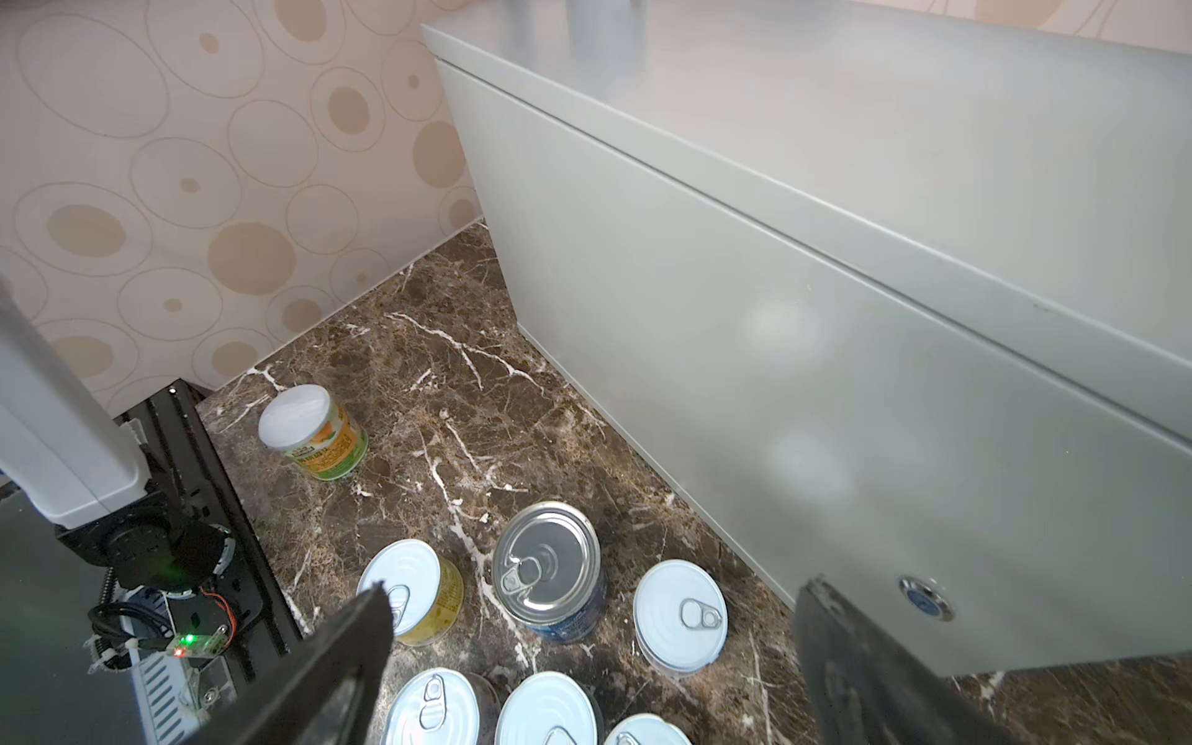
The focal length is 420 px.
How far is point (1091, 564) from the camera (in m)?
0.154
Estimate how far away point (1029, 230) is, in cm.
14.1
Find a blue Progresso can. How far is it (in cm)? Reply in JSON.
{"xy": [548, 572], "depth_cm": 32.1}
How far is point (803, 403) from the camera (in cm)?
23.0
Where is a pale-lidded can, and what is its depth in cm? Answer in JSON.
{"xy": [308, 428], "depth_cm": 44.9}
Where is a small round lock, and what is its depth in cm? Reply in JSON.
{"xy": [921, 593], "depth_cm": 23.6}
